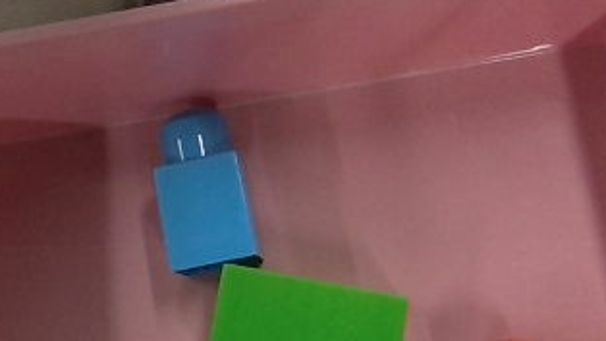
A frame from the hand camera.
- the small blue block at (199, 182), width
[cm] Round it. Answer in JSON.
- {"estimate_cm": 3}
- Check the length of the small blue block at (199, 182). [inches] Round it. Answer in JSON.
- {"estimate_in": 2}
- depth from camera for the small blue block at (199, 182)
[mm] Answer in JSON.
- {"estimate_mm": 321}
